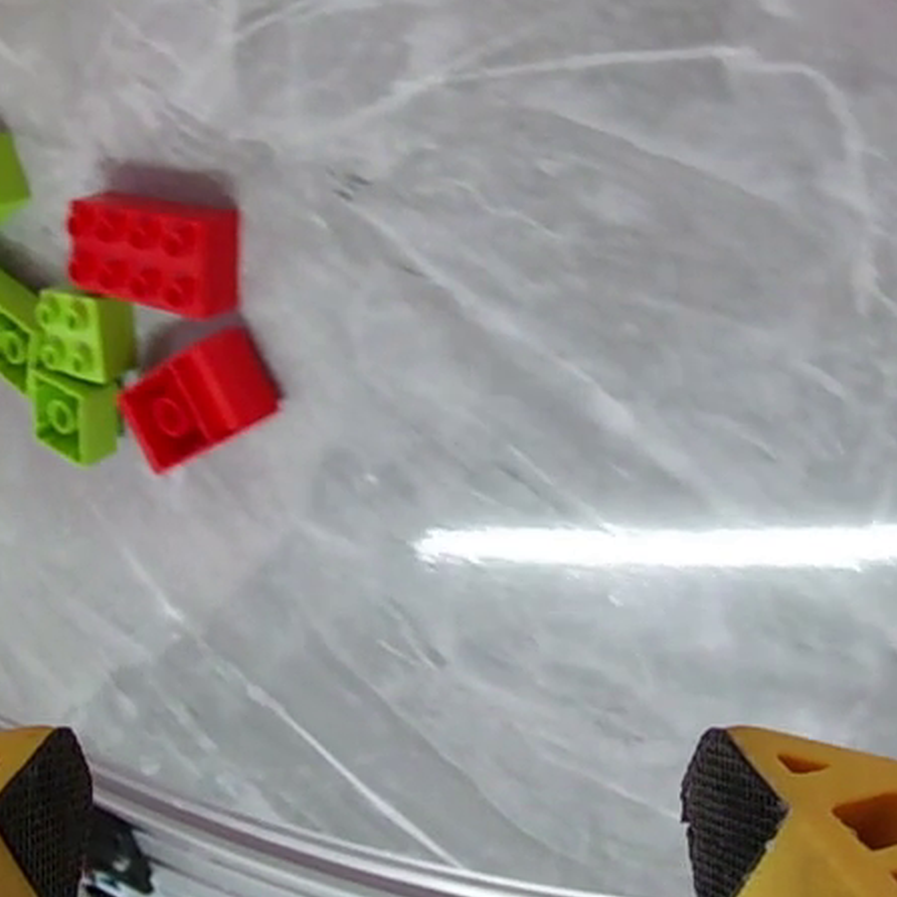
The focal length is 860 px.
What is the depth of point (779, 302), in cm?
19.2
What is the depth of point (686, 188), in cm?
19.7
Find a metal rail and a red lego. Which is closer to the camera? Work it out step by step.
Metal rail: pixel (282, 895), depth ≈ 38.5 cm
Red lego: pixel (159, 254), depth ≈ 26.3 cm
Compare the depths: 26.3 < 38.5
Closer to the camera: red lego
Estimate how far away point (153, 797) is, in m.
0.42
